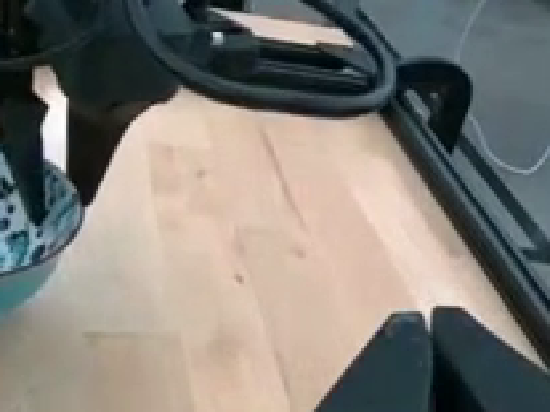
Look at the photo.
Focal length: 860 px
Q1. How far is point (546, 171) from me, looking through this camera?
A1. 2810 millimeters

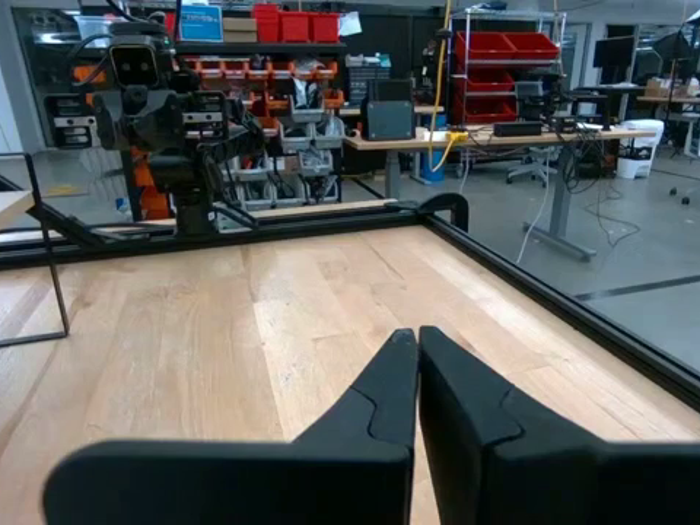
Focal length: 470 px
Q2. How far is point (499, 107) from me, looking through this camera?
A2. 4309 millimeters

